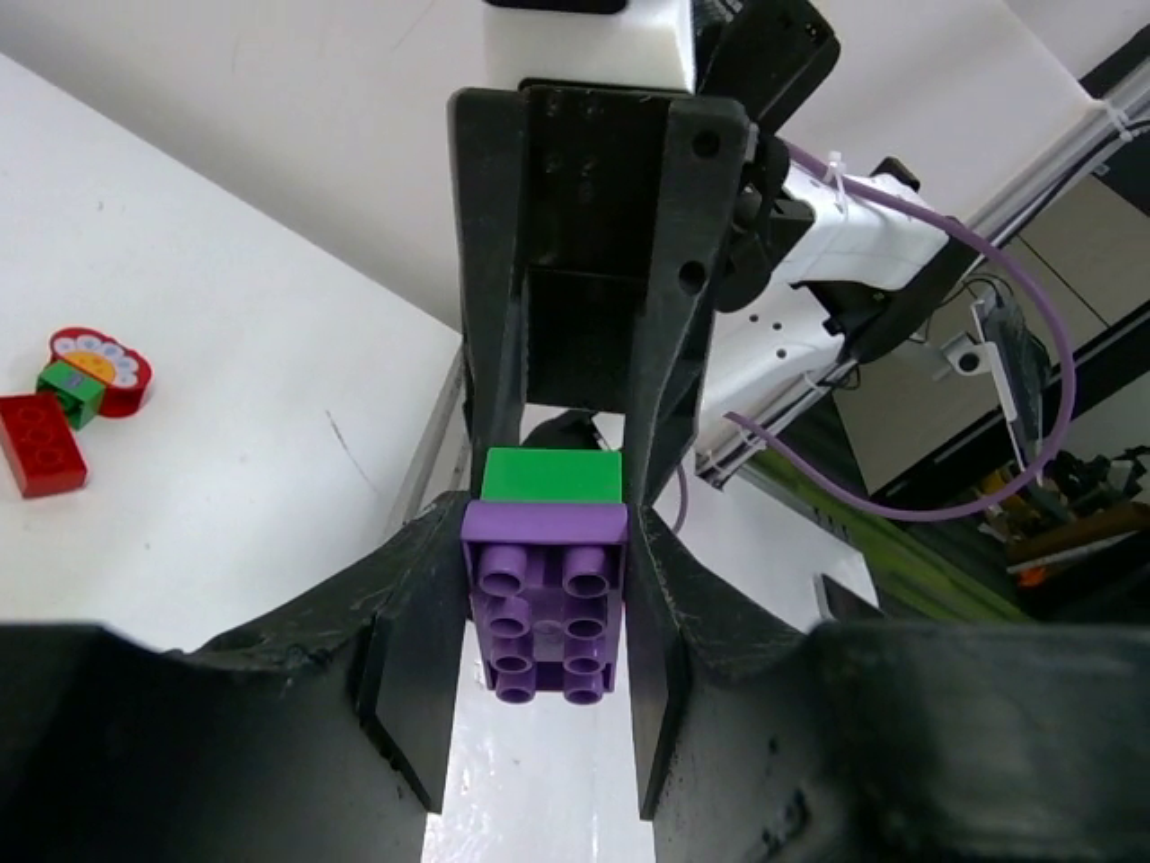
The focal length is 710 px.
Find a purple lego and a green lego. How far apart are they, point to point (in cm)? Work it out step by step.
Purple lego: at (547, 603), depth ≈ 14.5 cm
Green lego: at (552, 475), depth ≈ 15.5 cm
Gap in the image plane ≈ 2.6 cm
Depth gap = 15.5 - 14.5 = 1.0 cm
Straight-line distance = √(gap in the image plane² + depth gap²) = √(2.6² + 1.0²) = 2.8 cm
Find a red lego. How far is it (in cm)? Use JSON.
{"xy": [40, 444], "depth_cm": 42.2}
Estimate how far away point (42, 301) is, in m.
0.509
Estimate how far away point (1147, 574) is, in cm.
357.3
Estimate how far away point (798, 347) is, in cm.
52.8
